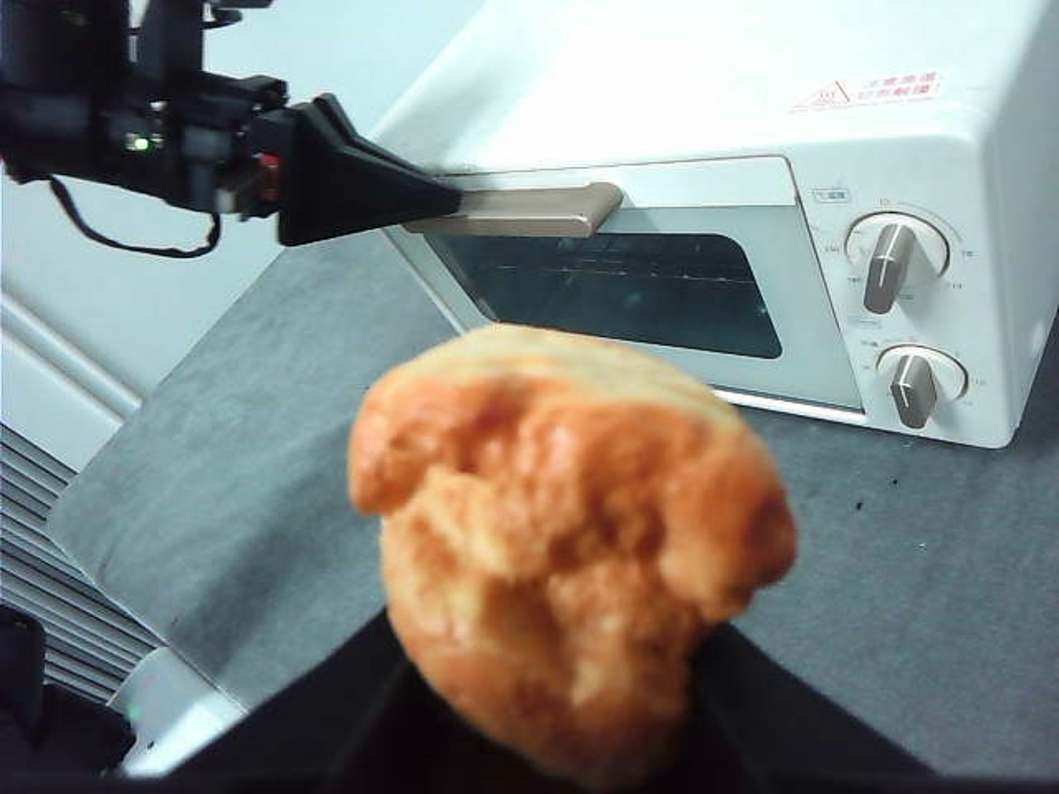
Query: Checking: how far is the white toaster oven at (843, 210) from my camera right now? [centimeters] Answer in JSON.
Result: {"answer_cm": 28.2}
